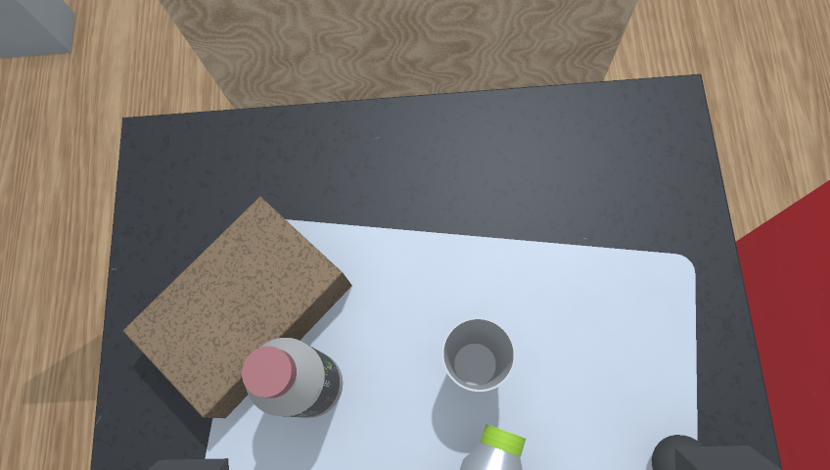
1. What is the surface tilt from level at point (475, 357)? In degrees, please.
0 degrees
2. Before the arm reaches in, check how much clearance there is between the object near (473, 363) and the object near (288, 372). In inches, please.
3.1 inches
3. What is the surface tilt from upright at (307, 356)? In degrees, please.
26 degrees
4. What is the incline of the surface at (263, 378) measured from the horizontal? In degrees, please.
0 degrees
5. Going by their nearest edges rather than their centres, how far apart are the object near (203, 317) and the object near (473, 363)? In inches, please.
3.7 inches
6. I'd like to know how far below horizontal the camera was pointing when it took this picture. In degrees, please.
73 degrees
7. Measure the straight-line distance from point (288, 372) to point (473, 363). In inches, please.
6.5 inches
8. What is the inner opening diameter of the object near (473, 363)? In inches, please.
1.8 inches
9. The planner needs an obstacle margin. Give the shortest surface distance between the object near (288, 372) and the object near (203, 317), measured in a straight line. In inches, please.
0.2 inches
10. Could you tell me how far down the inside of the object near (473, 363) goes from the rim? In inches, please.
2.9 inches
